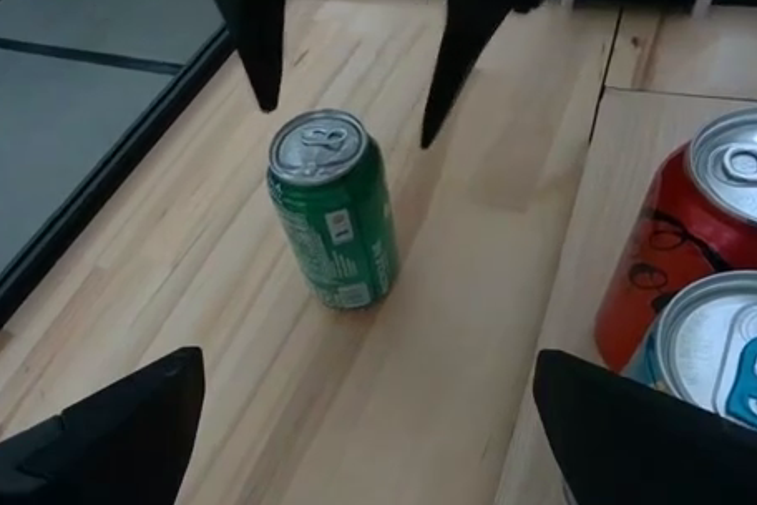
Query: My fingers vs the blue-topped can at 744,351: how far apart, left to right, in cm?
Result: Right: 8.9 centimeters.
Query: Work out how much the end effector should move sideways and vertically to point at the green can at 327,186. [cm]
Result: Left: 1.0 centimeters; up: 0.8 centimeters.
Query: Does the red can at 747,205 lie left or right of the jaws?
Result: Right.
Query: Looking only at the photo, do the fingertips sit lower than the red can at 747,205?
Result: Yes.
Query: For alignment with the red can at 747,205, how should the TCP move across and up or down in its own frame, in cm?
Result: Right: 11.7 centimeters; up: 2.3 centimeters.
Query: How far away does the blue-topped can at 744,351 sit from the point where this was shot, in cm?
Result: About 12.6 centimeters.
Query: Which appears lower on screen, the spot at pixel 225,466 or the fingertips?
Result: The spot at pixel 225,466.
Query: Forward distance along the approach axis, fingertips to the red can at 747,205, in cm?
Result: About 6.2 centimeters.
